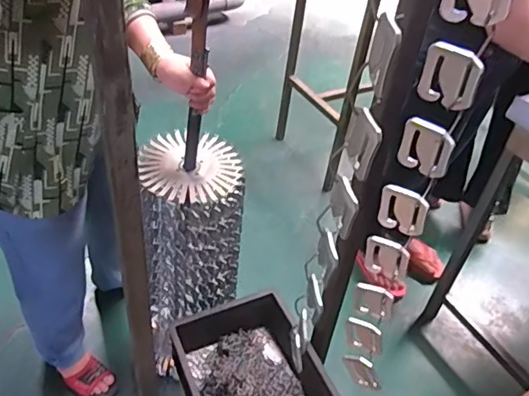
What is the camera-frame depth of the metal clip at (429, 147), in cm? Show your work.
Opposite edges: (401, 140), (450, 157)
Physical size across the view: about 3.7 cm
Apparent size = sqrt((450 - 401)^2 + (157 - 140)^2) = 52 px
Focal length: about 480 px
Distance from the camera = focal length * physical size / apparent size = 480 * 3.7 / 52 = 34.2 cm
